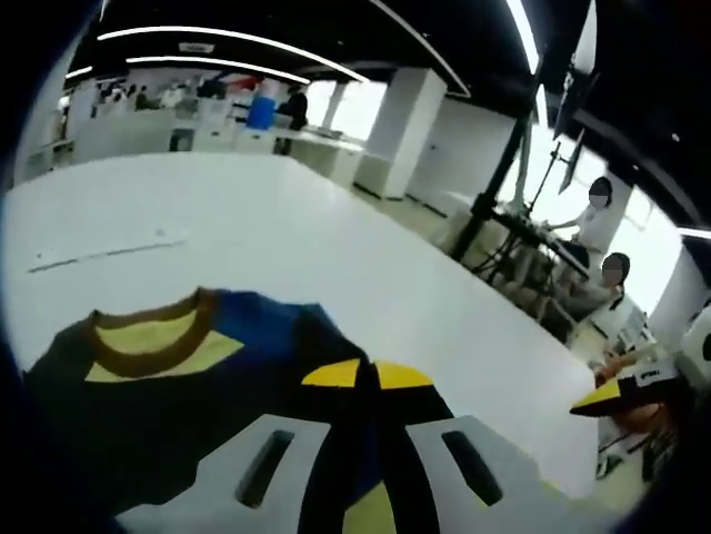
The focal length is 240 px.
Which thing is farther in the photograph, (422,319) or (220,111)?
(220,111)

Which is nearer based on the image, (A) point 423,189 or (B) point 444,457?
(B) point 444,457

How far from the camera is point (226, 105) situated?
142.1 centimetres

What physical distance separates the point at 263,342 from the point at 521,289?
1.784 m

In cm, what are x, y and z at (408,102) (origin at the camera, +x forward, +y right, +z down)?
(321.5, 71.6, -265.7)

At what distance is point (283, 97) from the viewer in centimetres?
451.4

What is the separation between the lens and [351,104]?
4479 mm

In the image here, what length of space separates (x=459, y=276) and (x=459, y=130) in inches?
174.97

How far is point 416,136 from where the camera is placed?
3574mm

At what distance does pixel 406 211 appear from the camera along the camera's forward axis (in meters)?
3.721

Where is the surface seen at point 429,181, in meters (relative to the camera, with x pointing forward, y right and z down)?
(4.284, 1.250, -1.582)

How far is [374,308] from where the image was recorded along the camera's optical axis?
0.252m

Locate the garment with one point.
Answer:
(167, 388)

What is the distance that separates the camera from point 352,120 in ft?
14.839

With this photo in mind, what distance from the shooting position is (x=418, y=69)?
2.907 m

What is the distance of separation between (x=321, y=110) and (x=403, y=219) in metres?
3.799

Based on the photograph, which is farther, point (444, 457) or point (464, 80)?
point (464, 80)

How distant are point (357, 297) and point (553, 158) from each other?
1577 millimetres
